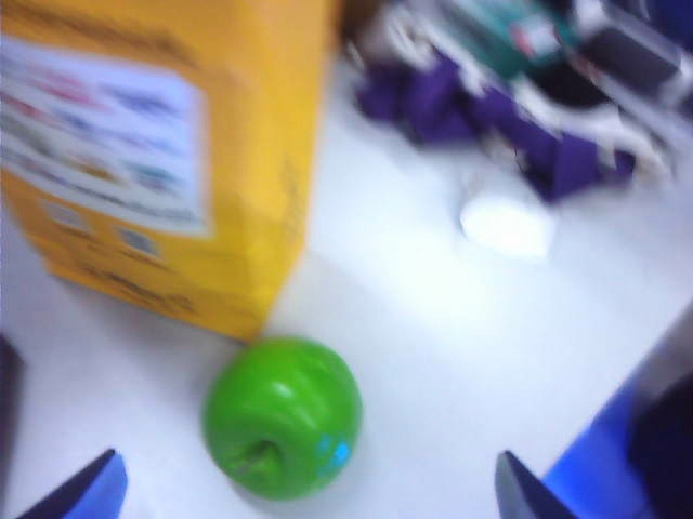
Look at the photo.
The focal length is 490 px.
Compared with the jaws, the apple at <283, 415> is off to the left.
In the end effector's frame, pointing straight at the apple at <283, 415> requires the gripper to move down.
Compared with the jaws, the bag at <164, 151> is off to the left.
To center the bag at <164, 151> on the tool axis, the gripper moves 6.7 centimeters left and 2.3 centimeters up.
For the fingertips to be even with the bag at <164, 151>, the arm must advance 12.5 centimeters.
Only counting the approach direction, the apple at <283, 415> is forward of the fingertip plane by 9.8 centimeters.
